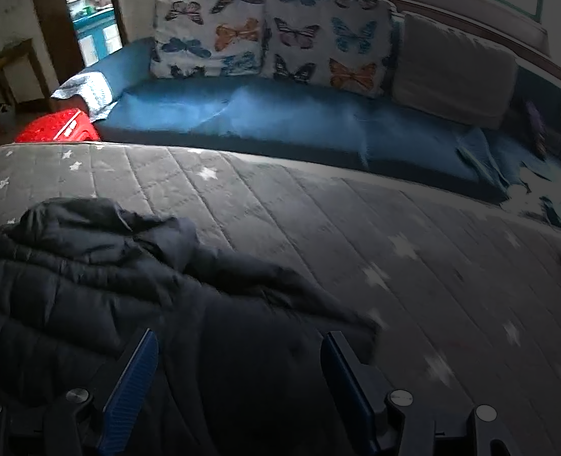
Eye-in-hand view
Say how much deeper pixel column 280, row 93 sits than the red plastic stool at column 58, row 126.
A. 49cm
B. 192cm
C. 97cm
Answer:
A.
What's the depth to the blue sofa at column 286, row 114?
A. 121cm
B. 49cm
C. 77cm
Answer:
A.
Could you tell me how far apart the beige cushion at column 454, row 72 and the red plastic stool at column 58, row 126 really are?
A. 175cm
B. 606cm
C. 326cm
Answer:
A.
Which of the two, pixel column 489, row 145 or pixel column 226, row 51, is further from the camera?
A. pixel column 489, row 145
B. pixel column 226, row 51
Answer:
B.
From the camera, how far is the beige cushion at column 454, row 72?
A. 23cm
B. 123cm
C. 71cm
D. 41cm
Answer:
B.
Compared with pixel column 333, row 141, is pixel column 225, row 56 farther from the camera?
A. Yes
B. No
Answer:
A.
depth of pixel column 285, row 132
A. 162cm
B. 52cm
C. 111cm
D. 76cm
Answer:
C.
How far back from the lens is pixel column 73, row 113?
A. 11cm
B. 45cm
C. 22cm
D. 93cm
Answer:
D.
